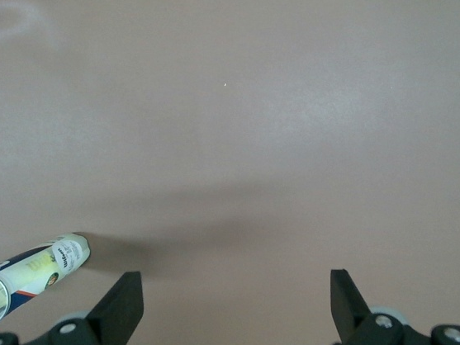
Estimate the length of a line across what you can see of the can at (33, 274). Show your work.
True span: about 6.8 cm
Endpoints: (20, 254), (44, 289)
Span in pixels = sqrt((44 - 20)^2 + (289 - 254)^2) = 42 px
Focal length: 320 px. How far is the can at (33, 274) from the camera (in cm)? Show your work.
Depth = focal length * true span / span in pixels = 320 * 6.8 / 42 = 51.8 cm
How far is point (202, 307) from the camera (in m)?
0.638
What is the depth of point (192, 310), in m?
0.639
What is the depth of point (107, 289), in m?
0.646
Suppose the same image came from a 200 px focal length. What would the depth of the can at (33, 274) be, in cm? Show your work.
Depth = focal length * true span / span in pixels = 200 * 6.8 / 42 = 32.4 cm
